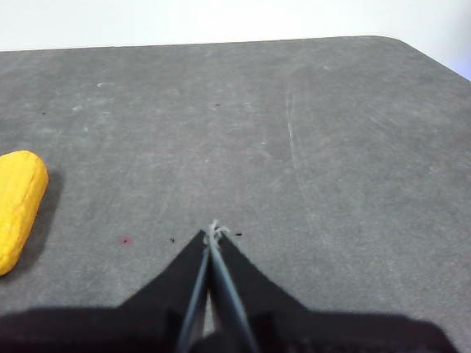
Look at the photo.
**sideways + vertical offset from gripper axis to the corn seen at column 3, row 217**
left: 0.151 m / down: 0.058 m

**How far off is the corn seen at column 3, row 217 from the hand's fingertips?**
roughly 0.209 m

